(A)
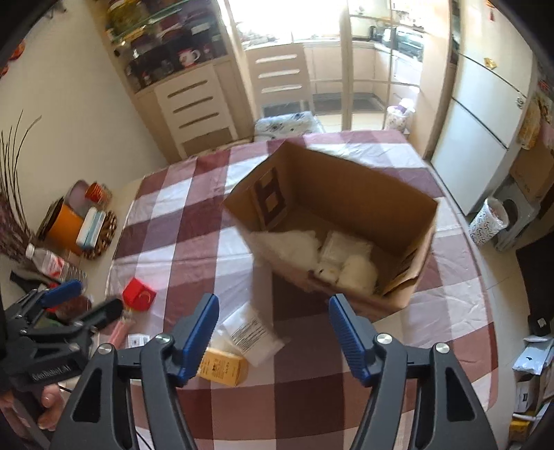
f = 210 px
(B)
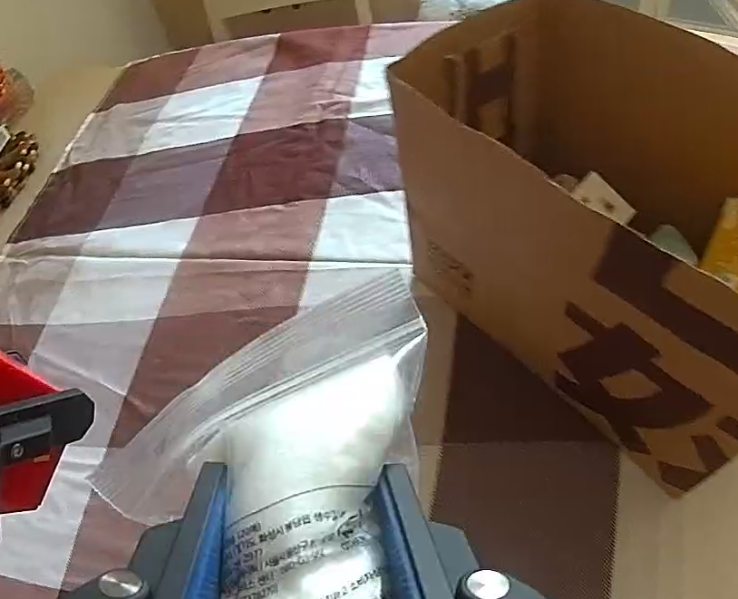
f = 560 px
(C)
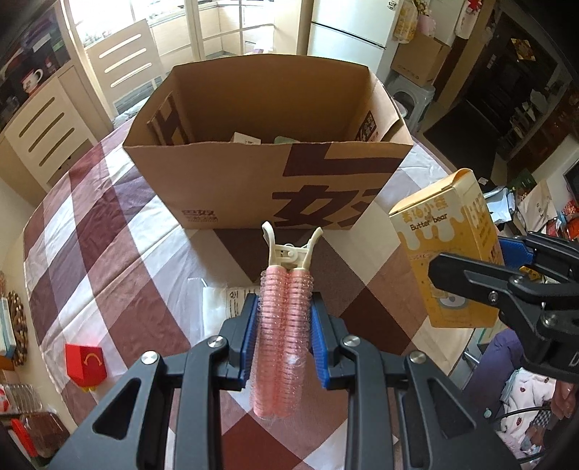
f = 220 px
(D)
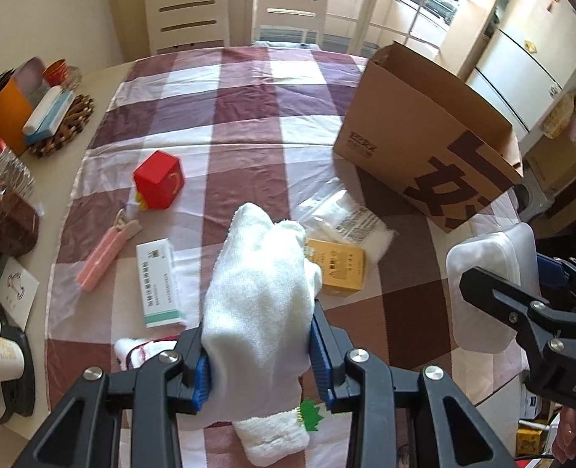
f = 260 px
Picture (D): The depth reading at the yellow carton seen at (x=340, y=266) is 9.8 inches.
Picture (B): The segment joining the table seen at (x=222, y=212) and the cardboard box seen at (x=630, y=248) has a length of 13.3 inches.
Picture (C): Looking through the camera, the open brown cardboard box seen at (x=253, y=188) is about 7.1 inches away.
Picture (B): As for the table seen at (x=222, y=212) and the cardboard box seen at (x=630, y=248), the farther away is the table.
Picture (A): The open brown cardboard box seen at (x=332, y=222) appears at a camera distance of 14.9 inches.
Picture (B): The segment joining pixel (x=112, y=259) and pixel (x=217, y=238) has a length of 3.7 inches.
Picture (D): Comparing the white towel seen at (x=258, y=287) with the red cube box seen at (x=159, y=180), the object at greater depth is the red cube box.
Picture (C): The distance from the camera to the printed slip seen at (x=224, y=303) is 8.7 inches.
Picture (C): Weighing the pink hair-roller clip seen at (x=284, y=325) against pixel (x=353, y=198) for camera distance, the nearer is the pink hair-roller clip seen at (x=284, y=325).
